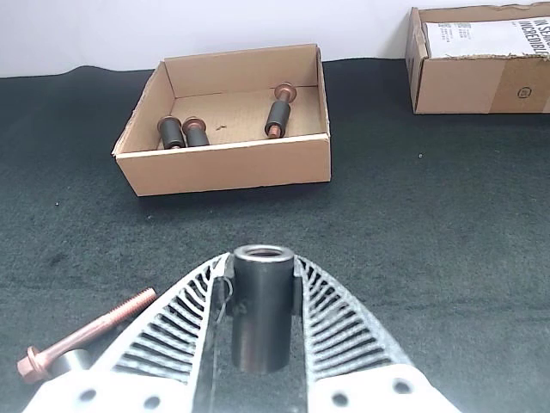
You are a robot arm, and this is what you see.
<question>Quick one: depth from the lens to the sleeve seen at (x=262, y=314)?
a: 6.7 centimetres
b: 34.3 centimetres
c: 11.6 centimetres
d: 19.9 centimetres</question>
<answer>c: 11.6 centimetres</answer>
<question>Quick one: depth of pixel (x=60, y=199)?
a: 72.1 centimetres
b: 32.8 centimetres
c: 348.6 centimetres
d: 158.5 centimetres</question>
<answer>b: 32.8 centimetres</answer>
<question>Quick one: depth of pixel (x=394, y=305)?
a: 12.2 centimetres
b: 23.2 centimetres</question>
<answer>b: 23.2 centimetres</answer>
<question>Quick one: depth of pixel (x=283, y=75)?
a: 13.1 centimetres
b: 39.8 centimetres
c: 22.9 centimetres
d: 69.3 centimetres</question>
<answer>b: 39.8 centimetres</answer>
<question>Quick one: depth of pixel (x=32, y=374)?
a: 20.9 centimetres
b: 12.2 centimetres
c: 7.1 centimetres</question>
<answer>a: 20.9 centimetres</answer>
